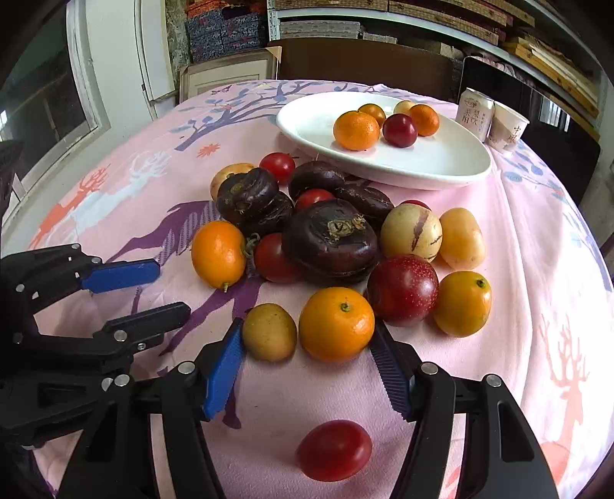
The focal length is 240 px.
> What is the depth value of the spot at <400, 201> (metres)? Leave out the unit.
0.187
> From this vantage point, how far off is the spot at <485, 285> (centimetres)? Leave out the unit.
9.8
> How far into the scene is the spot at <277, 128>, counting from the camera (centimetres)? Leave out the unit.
28.0
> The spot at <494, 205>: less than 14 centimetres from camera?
No
